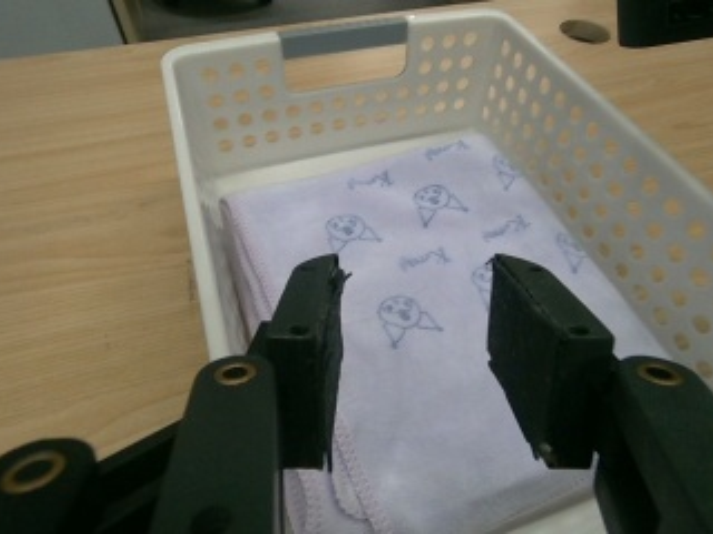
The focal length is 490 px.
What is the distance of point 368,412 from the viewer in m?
0.19

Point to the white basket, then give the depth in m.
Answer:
(674,223), 0.215 m

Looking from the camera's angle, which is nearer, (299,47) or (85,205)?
(299,47)

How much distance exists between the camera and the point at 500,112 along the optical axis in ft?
1.05

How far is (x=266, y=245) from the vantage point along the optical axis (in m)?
0.24

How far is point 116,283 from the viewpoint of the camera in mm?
267

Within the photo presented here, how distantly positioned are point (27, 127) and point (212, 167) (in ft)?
0.50

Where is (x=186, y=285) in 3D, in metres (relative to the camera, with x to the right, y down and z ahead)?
(-0.093, 0.010, 0.267)

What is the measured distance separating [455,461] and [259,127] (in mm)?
225

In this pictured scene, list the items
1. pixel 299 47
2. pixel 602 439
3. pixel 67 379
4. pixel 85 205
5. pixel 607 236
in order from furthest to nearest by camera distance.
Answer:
pixel 85 205
pixel 299 47
pixel 607 236
pixel 67 379
pixel 602 439

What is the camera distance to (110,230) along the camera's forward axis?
0.29m

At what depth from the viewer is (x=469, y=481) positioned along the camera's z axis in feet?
0.59

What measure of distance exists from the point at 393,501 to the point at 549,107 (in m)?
0.23

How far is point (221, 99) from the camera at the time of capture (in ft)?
0.93

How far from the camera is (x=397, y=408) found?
194 millimetres

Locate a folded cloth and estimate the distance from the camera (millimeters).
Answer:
[428,277], 236 millimeters

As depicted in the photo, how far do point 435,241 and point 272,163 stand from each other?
0.443ft

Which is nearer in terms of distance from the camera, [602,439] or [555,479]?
[602,439]

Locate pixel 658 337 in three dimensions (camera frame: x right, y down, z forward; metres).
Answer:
(0.149, 0.035, 0.235)
